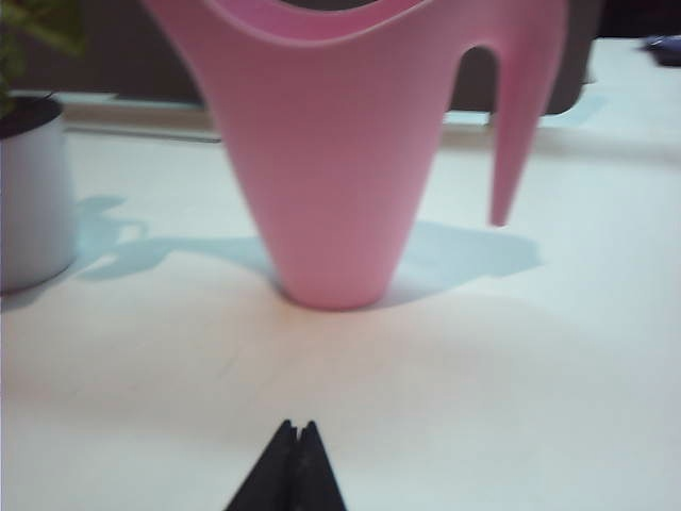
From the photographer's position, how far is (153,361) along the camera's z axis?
321mm

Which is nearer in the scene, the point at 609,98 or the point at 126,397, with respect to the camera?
the point at 126,397

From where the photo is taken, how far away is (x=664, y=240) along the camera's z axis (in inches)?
16.66

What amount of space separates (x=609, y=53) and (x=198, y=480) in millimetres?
1188

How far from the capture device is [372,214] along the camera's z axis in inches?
11.79

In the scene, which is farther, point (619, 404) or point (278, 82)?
point (619, 404)

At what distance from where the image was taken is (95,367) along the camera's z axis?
1.044ft

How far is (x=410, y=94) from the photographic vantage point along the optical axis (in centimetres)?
25.3

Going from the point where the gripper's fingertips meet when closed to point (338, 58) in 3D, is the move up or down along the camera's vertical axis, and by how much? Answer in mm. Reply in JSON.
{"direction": "up", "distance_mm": 131}

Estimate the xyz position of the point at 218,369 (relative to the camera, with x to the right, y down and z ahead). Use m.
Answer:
(-0.082, 0.075, 0.312)

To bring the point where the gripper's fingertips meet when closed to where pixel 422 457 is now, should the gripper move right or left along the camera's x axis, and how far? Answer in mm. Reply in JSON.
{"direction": "right", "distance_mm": 49}

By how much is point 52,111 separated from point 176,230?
0.142 metres

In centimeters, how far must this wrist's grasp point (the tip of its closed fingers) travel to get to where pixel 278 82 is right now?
19.3

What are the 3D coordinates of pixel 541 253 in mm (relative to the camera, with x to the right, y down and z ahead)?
(165, 0, 412)

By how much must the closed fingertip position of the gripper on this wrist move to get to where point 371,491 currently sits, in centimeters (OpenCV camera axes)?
(2.1, 8.0, 14.4)

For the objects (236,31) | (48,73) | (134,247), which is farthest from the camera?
(48,73)

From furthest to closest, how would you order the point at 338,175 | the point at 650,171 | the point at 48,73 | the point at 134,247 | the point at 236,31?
1. the point at 48,73
2. the point at 650,171
3. the point at 134,247
4. the point at 338,175
5. the point at 236,31

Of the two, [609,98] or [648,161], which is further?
[609,98]

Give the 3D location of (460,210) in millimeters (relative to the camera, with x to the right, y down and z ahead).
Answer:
(114, -44, 484)

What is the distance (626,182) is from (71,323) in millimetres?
543

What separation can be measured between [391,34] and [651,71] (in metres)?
0.927

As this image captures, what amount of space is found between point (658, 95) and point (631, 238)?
1.683ft

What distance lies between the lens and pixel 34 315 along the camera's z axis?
367mm

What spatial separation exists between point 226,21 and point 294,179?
3.40 inches

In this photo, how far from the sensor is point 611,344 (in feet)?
1.046

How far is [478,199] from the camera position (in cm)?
50.3

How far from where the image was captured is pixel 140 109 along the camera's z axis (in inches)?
32.82
